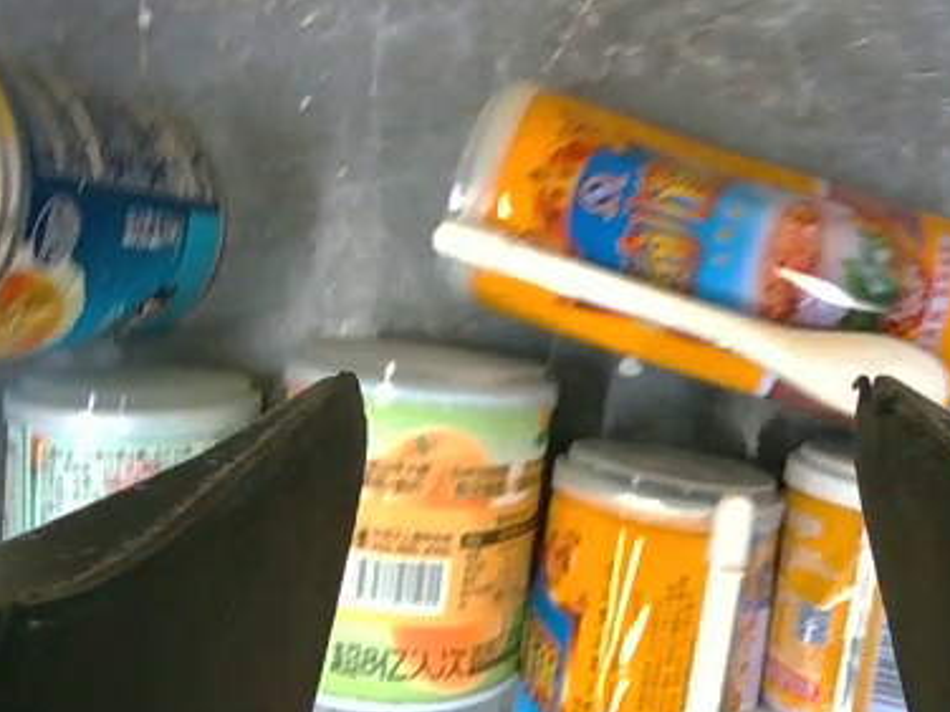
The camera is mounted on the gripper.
> Which side of the blue-labelled can @ 3,210, left or right in the camera view, faces away from the orange can @ 835,695?
left
> Which side of the blue-labelled can @ 3,210, left or right from the camera's view, is nearer to the orange can @ 835,695 for a hand to reach in?
right
